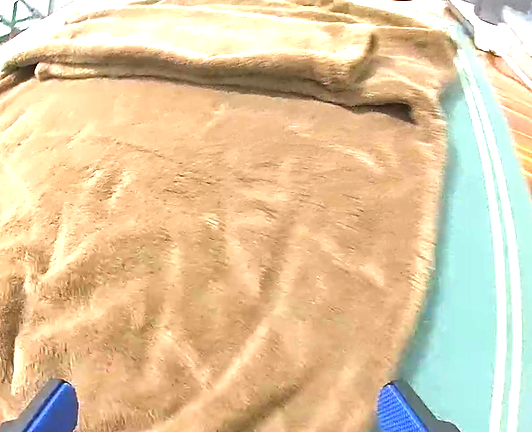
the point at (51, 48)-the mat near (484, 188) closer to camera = The mat near (484, 188).
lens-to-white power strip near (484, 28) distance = 453 millimeters.
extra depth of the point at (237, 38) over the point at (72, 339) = 187 millimeters.
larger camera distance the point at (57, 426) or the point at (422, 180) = The point at (422, 180).
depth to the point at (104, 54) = 327 millimeters.
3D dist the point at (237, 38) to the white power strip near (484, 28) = 406 millimeters.
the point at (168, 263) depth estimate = 190 millimeters.
